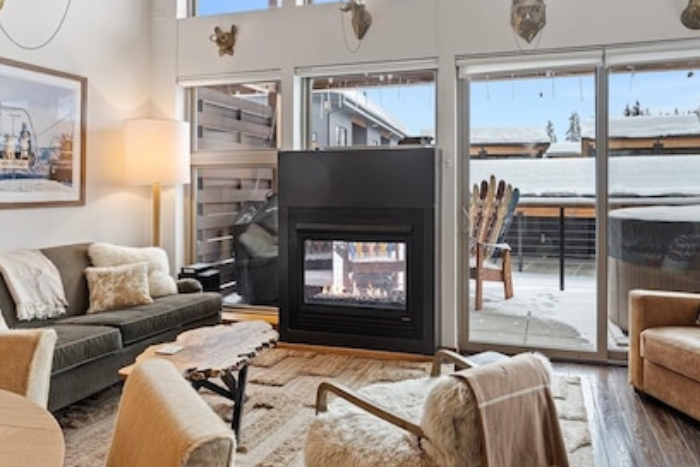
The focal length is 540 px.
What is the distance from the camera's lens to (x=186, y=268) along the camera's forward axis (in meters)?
4.91

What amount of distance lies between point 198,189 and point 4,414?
4.21m

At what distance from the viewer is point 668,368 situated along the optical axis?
2936 mm

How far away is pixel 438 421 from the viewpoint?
5.57ft

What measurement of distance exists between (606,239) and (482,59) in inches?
65.6

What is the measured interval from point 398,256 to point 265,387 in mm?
1384

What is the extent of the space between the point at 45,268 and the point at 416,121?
2880 millimetres

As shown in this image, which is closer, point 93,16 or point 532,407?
point 532,407

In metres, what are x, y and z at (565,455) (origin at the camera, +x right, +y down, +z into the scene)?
(0.73, 0.74, 1.80)

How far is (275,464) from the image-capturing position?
2626 millimetres

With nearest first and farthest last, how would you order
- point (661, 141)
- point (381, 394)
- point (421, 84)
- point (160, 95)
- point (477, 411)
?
point (477, 411), point (381, 394), point (661, 141), point (421, 84), point (160, 95)

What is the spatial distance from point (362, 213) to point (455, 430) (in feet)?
8.85

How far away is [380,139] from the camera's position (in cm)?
453

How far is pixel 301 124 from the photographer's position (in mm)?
4759

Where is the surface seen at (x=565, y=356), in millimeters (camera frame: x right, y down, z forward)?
(1636, 921, 4011)

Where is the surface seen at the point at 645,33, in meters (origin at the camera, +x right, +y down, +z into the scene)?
(2.11, -1.42, 3.58)

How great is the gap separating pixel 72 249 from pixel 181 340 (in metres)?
1.71

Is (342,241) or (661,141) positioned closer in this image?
(661,141)

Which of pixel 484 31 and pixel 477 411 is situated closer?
pixel 477 411

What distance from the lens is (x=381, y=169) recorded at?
4.19 metres

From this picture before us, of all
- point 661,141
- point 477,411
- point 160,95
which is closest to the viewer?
point 477,411

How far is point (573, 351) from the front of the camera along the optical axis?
4.00 metres

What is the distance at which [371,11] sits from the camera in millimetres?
4341
